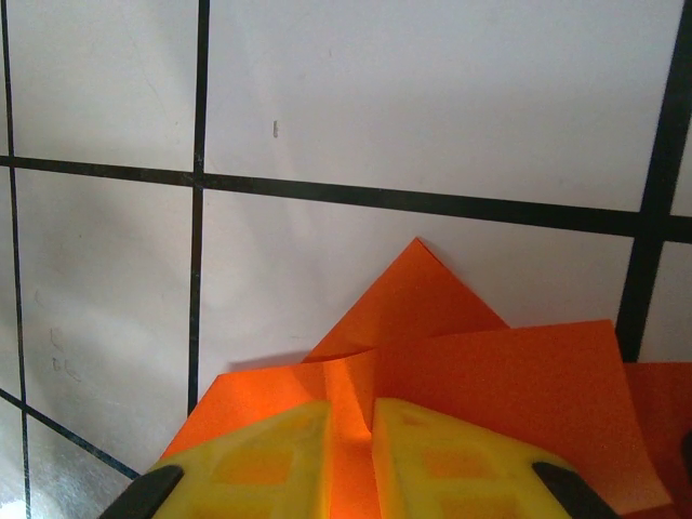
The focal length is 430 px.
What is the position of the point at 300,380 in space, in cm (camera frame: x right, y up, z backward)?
(-1.1, -2.7, -9.9)

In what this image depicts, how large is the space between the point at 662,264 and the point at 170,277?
115 mm

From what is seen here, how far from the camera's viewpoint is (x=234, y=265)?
110 mm

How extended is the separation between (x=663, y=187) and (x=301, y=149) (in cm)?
6.8

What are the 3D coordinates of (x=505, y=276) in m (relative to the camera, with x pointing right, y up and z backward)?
(0.029, -0.002, -0.078)

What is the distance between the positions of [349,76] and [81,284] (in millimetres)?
117

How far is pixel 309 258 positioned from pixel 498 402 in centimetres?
4.9

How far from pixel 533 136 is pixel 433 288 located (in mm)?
32

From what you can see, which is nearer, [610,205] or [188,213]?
[610,205]

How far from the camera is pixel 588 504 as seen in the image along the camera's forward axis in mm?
54

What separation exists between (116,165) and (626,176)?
0.429 ft

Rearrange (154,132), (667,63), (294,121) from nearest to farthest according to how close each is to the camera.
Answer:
(667,63)
(294,121)
(154,132)

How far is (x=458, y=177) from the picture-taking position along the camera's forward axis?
8.0cm

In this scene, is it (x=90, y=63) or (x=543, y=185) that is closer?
(x=543, y=185)

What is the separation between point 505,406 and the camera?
7.4 centimetres

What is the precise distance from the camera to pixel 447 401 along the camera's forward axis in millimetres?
80

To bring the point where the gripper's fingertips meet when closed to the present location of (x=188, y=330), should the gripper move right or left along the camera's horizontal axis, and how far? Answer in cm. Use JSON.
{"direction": "left", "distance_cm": 4.7}

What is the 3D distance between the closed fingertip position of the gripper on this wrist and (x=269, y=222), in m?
0.050

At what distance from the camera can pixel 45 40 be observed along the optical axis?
13.9cm

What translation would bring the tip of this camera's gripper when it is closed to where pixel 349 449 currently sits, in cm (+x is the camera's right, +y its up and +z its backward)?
(-0.1, -0.6, -0.1)

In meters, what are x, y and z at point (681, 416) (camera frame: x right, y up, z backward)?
(0.053, -0.024, -0.067)

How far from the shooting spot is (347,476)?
95 millimetres

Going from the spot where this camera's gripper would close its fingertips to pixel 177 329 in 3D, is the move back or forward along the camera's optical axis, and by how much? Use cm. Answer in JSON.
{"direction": "forward", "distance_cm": 3.0}

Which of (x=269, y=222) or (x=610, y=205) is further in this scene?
(x=269, y=222)

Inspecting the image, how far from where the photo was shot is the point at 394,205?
0.087 metres

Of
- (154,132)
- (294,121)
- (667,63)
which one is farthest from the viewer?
(154,132)

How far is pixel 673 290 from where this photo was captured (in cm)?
6.6
